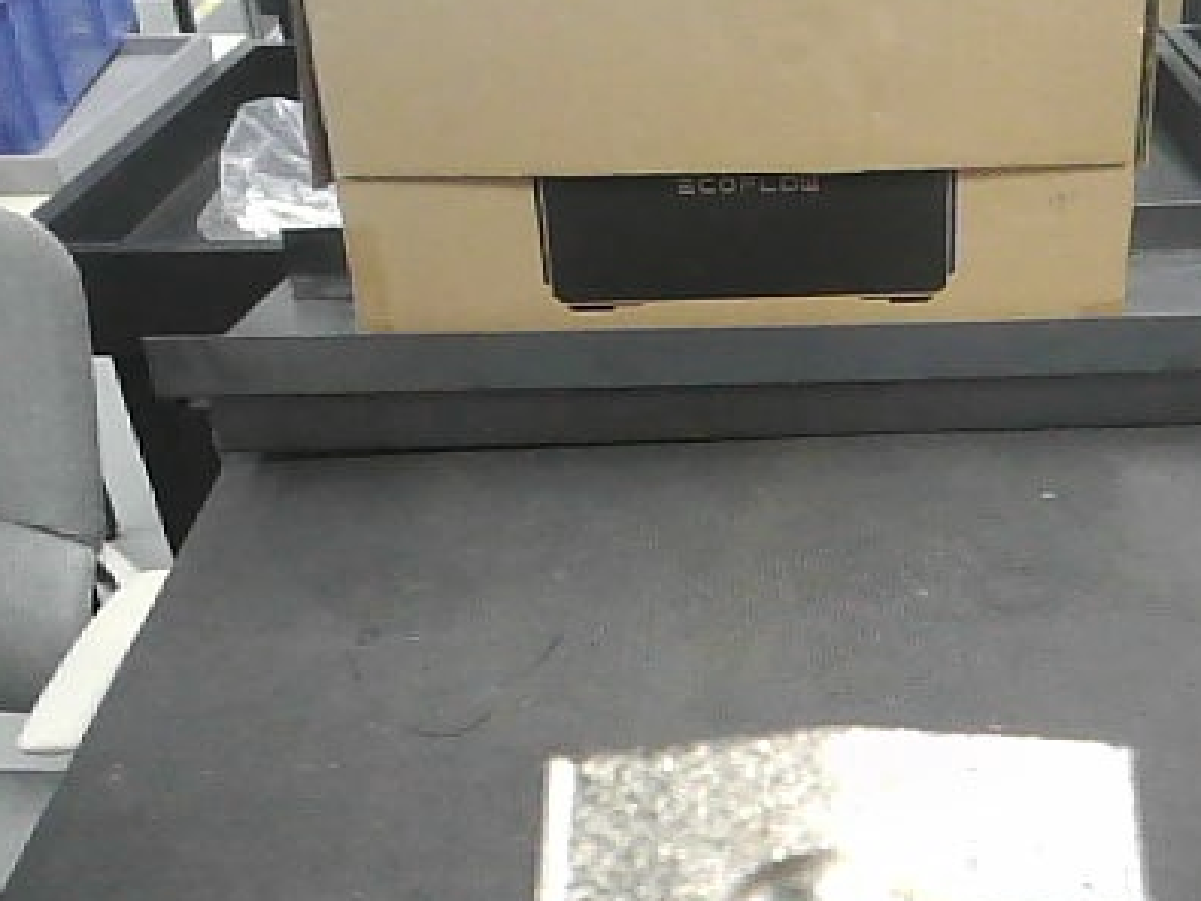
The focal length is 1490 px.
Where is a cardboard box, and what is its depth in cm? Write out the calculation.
Location: (602, 122)
Edge pixels: (322, 124), (1138, 124)
Apparent size = 1138 - 322 = 816 px
Actual size: about 47.2 cm
Distance from the camera = focal length * actual size / apparent size = 1490 * 47.2 / 816 = 86.2 cm
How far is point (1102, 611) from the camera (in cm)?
80.4
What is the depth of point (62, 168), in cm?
146.5
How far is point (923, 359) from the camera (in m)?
0.93
